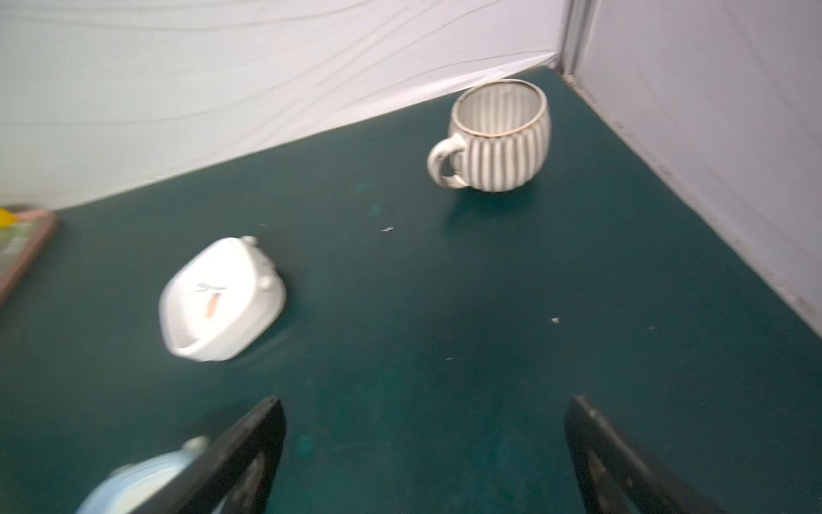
**Which of the blue alarm seen at (x=134, y=485) and the white alarm seen at (x=220, y=299) is the camera farther from?
A. the blue alarm
B. the white alarm**
B

**is the striped mug over 5.8cm wide
A. Yes
B. No**
A

